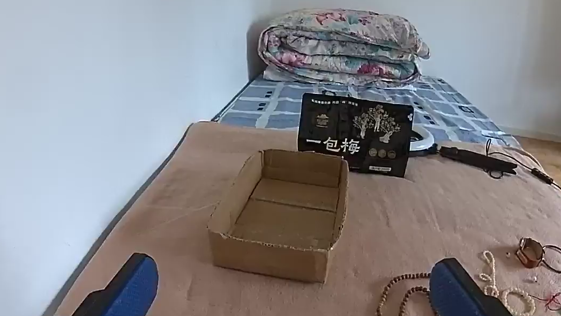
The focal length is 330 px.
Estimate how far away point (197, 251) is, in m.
0.460
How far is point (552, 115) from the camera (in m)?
1.769
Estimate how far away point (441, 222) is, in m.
0.534
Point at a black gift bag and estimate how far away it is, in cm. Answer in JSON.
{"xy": [357, 142], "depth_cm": 67.8}
